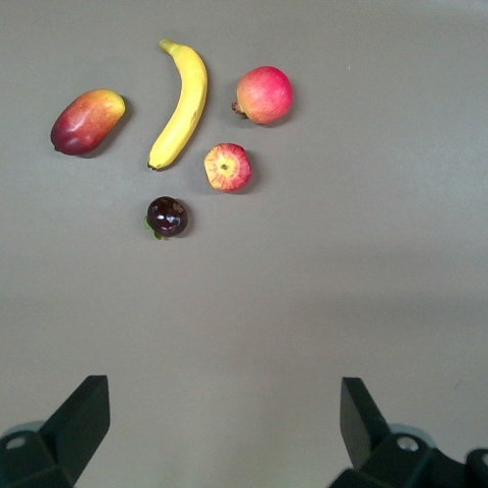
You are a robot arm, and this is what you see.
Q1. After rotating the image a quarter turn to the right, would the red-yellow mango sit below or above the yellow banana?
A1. Above

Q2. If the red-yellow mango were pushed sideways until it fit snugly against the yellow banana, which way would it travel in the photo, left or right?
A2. Right

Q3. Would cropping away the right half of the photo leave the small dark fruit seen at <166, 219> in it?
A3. Yes

